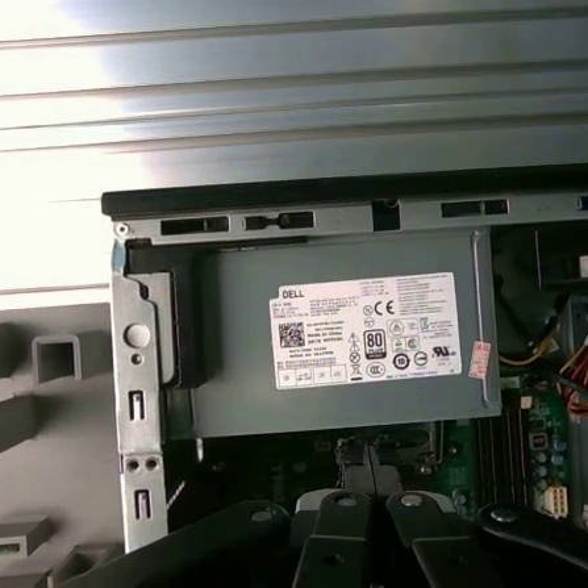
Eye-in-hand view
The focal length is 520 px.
How long is it, the white printed label at column 365, row 330? Answer in cm. Return JSON.
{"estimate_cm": 7.6}

please estimate depth for the white printed label at column 365, row 330
Answer in cm. Return JSON.
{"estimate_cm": 21.5}

How wide is the white printed label at column 365, row 330, for grasping purposes? Answer in cm. Return JSON.
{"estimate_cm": 4.2}

